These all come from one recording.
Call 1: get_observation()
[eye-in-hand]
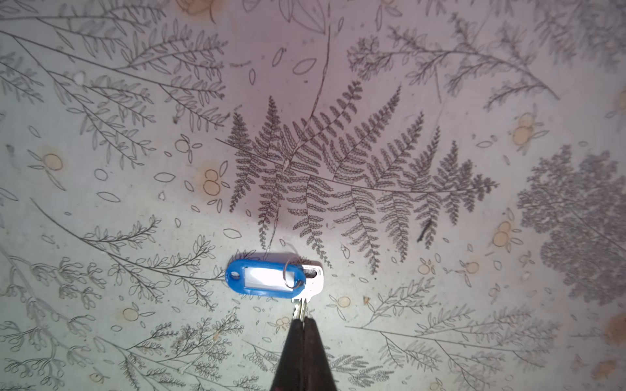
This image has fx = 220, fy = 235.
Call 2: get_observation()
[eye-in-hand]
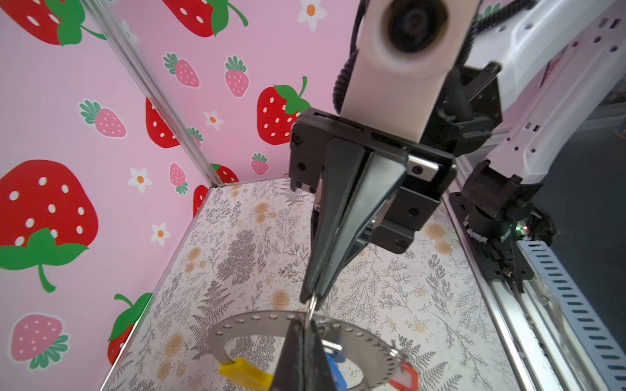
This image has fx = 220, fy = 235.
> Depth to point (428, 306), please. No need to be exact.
Around 0.39 meters.
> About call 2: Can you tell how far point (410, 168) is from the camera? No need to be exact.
Around 0.13 meters.
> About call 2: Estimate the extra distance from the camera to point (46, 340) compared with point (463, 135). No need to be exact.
Around 0.19 meters.
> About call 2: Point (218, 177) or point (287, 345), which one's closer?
Point (287, 345).
